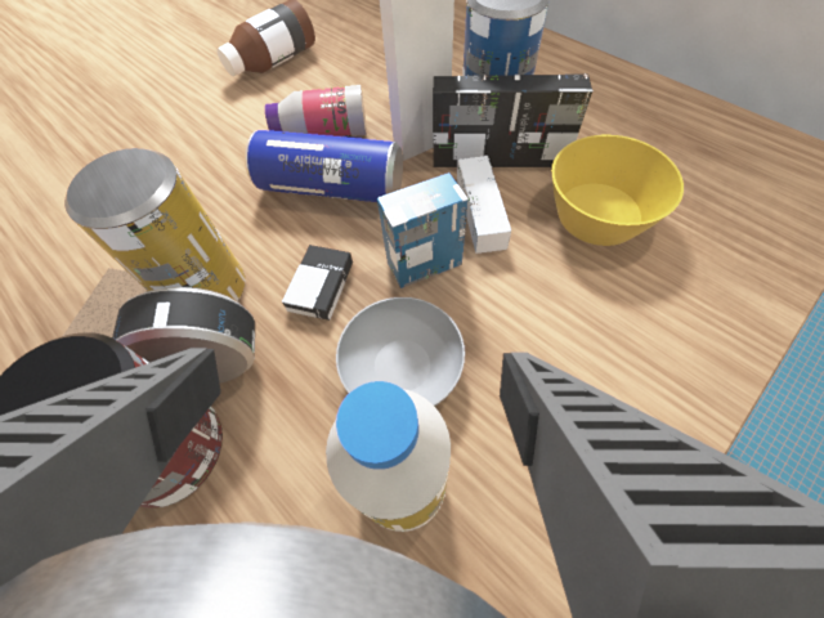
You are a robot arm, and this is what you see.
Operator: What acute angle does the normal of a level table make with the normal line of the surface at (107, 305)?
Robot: 0°
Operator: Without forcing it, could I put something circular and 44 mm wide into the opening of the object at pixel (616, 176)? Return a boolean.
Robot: true
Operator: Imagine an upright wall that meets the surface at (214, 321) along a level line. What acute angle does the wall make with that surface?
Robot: 43°
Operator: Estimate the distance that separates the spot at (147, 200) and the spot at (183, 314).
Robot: 69 mm
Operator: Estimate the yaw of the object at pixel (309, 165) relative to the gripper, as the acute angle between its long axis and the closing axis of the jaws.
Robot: 10°
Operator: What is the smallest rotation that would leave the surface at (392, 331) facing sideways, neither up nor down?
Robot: 64°
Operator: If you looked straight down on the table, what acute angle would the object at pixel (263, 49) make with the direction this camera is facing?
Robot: 50°
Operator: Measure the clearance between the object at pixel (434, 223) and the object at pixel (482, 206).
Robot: 16 mm
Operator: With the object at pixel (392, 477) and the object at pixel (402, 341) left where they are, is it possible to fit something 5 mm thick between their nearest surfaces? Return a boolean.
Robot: true
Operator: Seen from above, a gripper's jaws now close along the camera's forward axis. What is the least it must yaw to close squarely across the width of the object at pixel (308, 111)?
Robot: 6°
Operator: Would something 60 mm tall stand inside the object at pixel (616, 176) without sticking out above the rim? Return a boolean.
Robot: false
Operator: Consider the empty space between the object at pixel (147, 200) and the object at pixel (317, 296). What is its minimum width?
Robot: 41 mm
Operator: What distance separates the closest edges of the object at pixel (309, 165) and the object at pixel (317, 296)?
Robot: 54 mm
